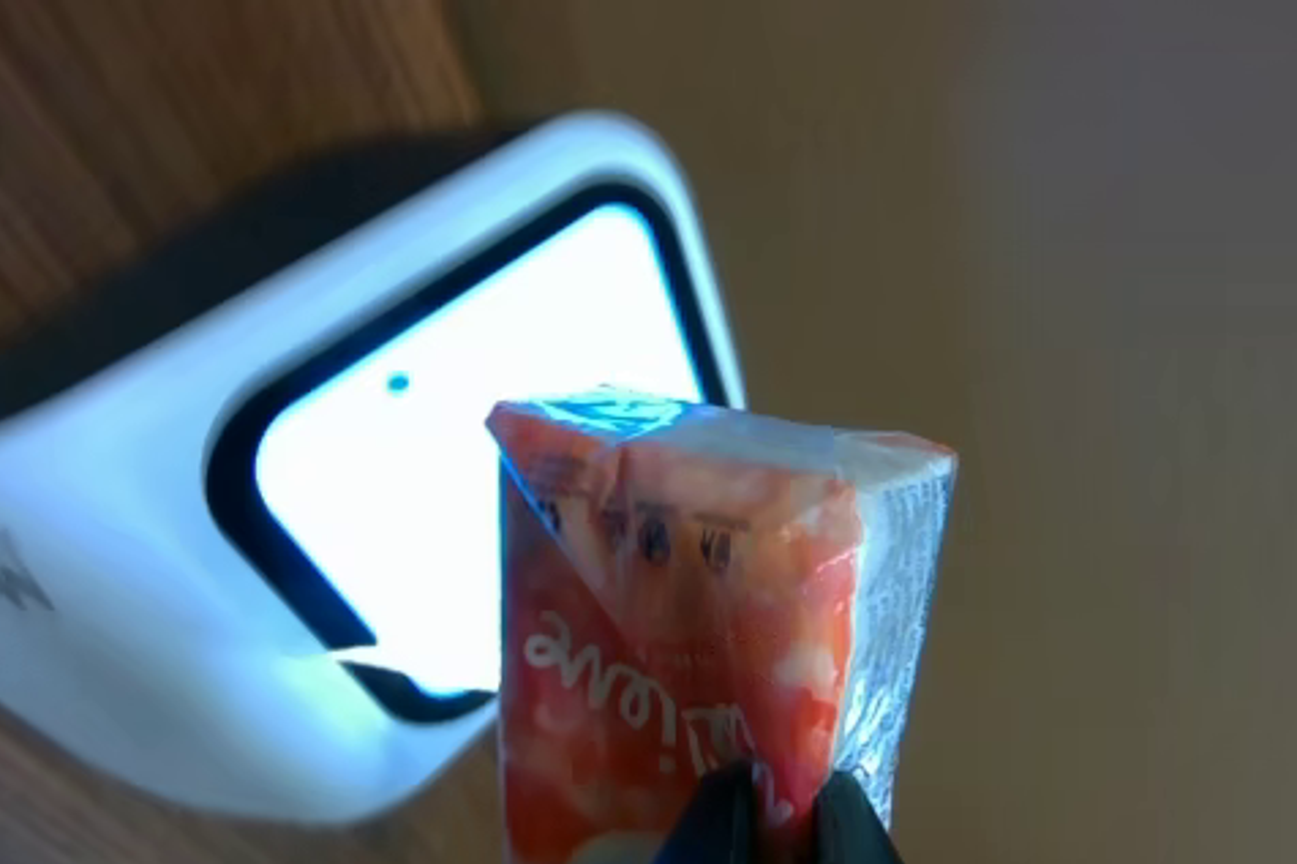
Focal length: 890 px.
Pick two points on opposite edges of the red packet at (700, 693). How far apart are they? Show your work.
Actual span ≈ 4.8 cm
Edges: (501, 663), (903, 725)
Apparent span = sqrt((903 - 501)^2 + (725 - 663)^2) = 407 px
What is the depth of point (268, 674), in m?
0.128
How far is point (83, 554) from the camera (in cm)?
10.7
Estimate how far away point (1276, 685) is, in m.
0.262
